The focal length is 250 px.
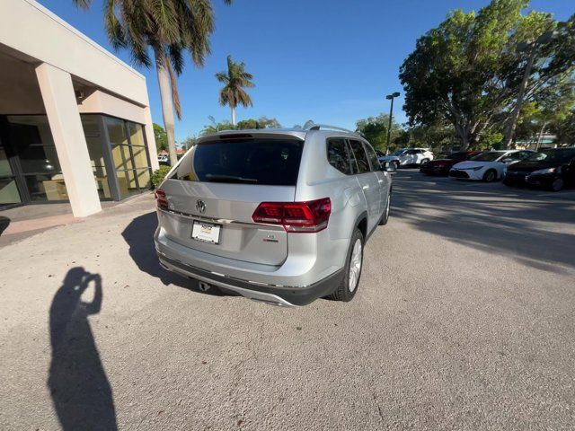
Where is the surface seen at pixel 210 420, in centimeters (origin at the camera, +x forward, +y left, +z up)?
(163, 49, -132)

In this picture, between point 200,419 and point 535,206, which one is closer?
point 200,419

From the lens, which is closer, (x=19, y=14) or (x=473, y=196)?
(x=19, y=14)

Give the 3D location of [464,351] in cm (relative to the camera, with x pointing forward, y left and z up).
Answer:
(214, -149, -115)

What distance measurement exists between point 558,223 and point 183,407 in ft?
25.5

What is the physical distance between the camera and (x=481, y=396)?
1753 millimetres

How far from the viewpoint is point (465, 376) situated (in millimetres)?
1904

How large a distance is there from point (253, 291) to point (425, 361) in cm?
150

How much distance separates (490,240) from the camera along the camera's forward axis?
4.69 meters

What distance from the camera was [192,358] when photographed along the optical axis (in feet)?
6.96

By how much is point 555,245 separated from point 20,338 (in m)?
7.42

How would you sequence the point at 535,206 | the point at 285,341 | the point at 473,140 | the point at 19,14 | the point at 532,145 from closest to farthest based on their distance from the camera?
the point at 285,341 → the point at 19,14 → the point at 535,206 → the point at 473,140 → the point at 532,145

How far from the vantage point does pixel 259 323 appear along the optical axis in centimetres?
253

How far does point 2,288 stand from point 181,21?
1097cm

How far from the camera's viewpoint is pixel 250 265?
207 centimetres

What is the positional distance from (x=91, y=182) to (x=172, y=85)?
7.54 m

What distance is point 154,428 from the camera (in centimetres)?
159

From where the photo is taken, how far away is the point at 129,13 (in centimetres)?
916

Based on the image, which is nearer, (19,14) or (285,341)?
(285,341)

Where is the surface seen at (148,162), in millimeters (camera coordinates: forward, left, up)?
(11500, 6283, 2420)

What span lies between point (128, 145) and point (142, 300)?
9062 mm

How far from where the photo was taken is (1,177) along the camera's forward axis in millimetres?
8414

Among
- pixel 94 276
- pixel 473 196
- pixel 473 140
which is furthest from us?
pixel 473 140
